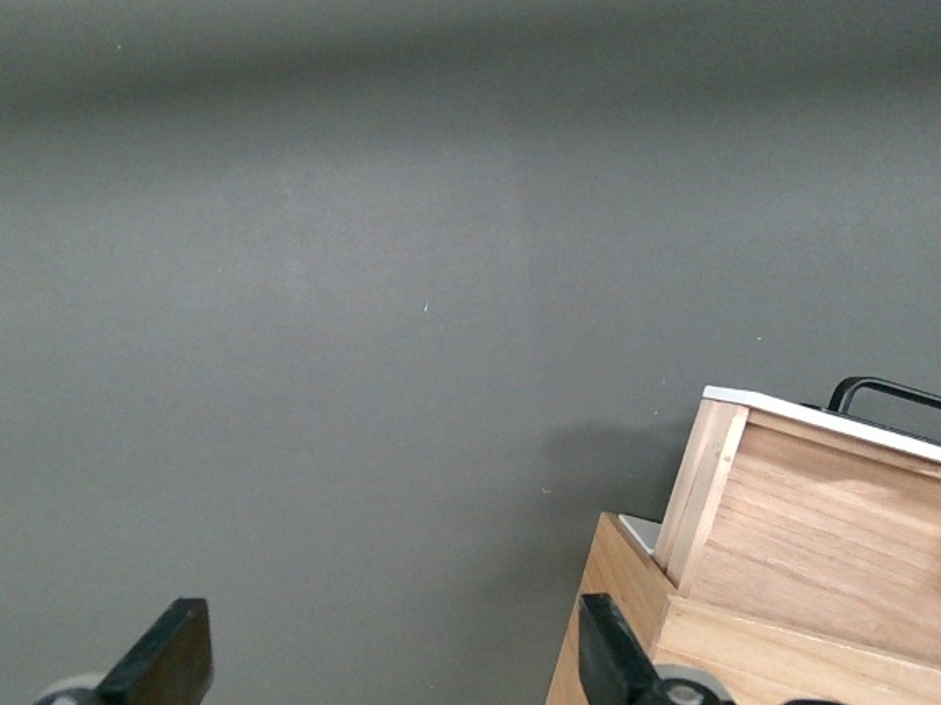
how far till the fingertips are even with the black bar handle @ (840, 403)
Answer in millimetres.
270 mm.
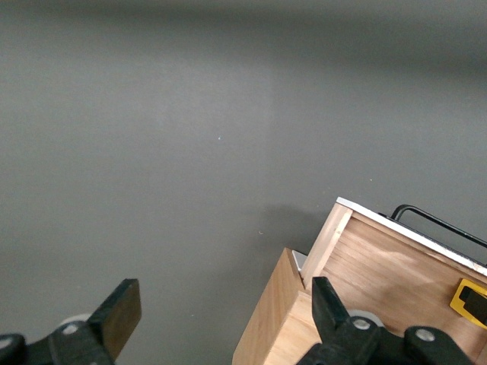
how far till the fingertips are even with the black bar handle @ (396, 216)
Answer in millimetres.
261 mm.
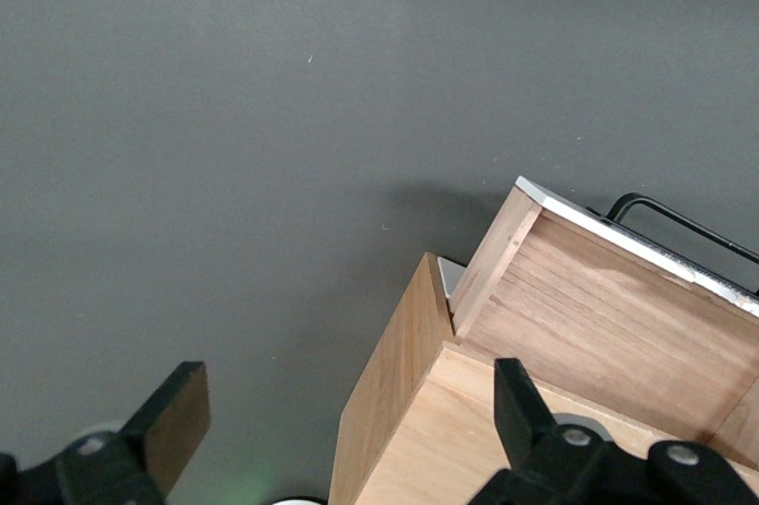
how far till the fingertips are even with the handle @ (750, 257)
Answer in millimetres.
253 mm.
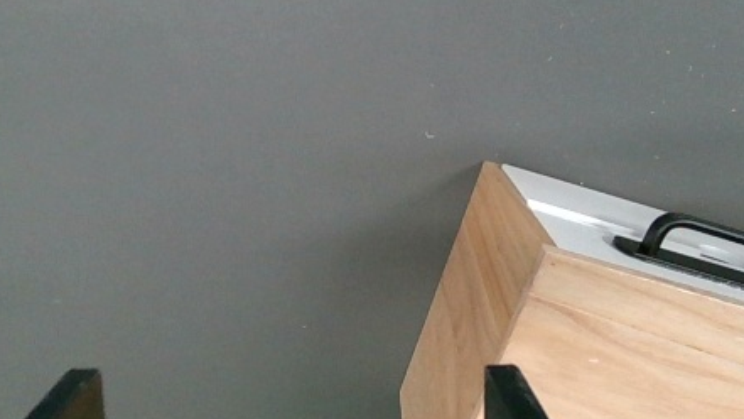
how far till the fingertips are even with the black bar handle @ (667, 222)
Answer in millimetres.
276 mm.
